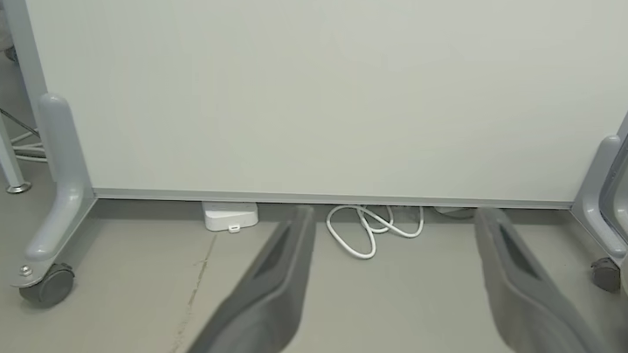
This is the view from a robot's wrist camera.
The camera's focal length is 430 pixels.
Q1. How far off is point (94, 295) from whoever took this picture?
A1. Point (94, 295) sits about 27.6 inches away.

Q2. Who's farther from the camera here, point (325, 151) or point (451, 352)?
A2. Point (325, 151), I'd say.

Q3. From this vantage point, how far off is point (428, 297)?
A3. The camera is 27.3 inches from point (428, 297).

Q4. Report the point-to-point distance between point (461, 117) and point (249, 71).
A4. I get 13.8 inches.

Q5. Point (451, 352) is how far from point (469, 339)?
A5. They're about 1.6 inches apart.

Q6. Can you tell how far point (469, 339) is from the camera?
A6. Around 24.5 inches.

